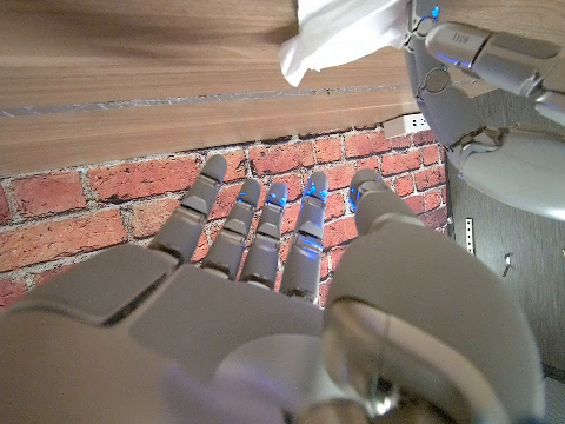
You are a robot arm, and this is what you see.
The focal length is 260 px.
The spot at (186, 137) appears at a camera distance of 0.417 m.
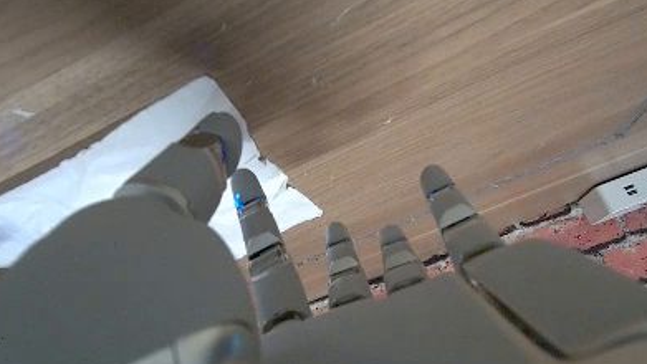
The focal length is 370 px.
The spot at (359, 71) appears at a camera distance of 0.194 m.
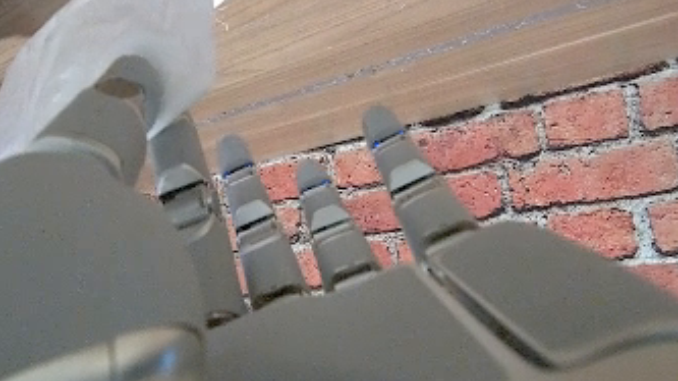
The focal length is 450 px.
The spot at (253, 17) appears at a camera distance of 0.311 m.
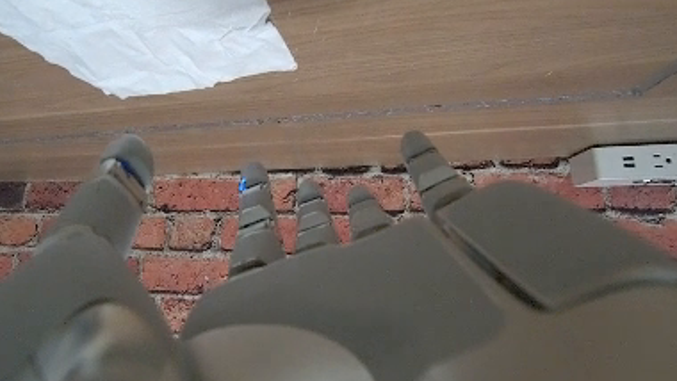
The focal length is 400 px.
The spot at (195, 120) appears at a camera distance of 0.444 m.
